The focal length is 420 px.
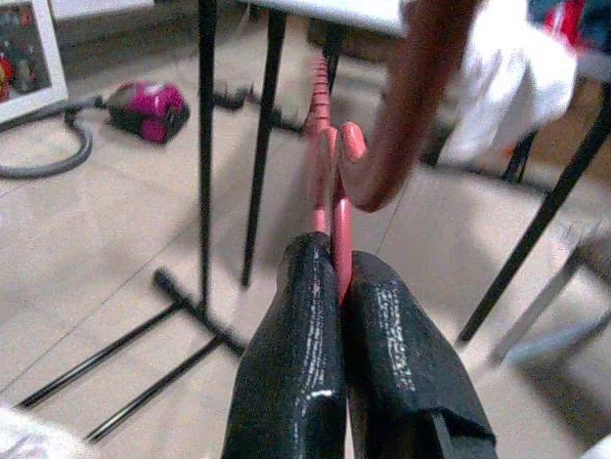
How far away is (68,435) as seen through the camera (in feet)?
2.342

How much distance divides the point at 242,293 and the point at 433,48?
1.008 metres

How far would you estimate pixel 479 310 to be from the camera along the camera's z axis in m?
0.958

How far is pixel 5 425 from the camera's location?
2.235 ft

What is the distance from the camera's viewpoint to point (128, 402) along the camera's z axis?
78.5 cm

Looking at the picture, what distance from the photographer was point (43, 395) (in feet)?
2.484

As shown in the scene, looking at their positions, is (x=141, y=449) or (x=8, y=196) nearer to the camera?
(x=141, y=449)

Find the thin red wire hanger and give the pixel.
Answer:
[342,233]

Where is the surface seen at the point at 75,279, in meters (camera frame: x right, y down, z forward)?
(-0.548, 0.118, 0.981)

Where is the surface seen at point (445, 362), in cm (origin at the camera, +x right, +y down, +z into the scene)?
(2.1, 2.0, 6.3)

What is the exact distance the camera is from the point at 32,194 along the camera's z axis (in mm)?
1185

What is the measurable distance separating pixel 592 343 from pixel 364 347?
1293 mm

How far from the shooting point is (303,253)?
82 mm

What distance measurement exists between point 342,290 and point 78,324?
97.3 centimetres

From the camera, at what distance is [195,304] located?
3.132 feet

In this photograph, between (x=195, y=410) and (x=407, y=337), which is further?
(x=195, y=410)

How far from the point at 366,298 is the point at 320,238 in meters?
0.021
